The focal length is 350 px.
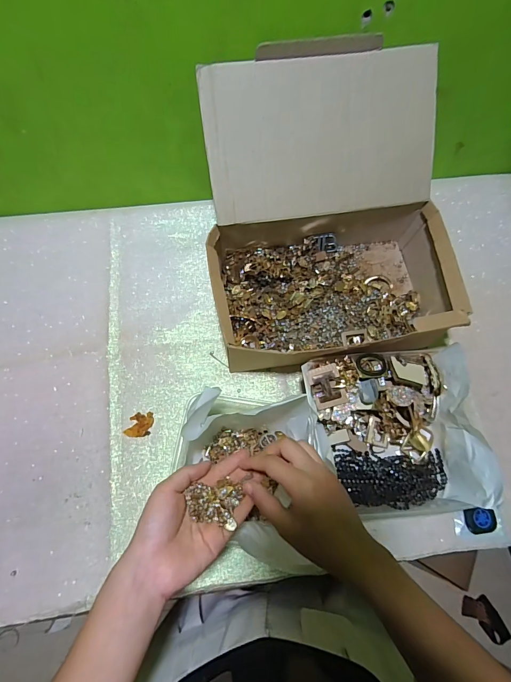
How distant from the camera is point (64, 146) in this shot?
508 mm

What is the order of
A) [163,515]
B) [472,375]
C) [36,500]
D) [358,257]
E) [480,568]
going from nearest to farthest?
[163,515] → [36,500] → [472,375] → [358,257] → [480,568]

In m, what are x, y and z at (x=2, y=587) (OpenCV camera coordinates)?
(-0.301, 0.294, 0.411)

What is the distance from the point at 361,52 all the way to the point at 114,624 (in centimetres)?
65.0

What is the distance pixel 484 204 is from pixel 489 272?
0.463 ft

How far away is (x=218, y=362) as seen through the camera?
52.5cm

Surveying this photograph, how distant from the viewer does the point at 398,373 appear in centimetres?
44.5

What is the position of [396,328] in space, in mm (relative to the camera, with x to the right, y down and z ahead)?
(216, -19, 533)

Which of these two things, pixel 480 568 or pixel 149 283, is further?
pixel 480 568

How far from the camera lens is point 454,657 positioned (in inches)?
9.89

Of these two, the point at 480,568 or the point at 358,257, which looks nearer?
the point at 358,257

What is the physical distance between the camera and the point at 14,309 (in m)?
0.549

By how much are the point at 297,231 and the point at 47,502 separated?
516 mm

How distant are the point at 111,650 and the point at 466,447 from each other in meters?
0.417

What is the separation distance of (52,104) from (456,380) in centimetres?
63.4

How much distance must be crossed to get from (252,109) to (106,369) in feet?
1.351

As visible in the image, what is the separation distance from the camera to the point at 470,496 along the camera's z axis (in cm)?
41.2

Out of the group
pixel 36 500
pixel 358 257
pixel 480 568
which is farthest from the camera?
pixel 480 568

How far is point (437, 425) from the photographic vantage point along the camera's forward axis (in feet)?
1.564

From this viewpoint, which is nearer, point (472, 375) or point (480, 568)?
point (472, 375)

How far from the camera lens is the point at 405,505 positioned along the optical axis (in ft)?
1.343

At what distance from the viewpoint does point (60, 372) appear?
1.674ft

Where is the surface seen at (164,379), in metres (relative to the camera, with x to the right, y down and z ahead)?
(-0.135, 0.057, 0.514)
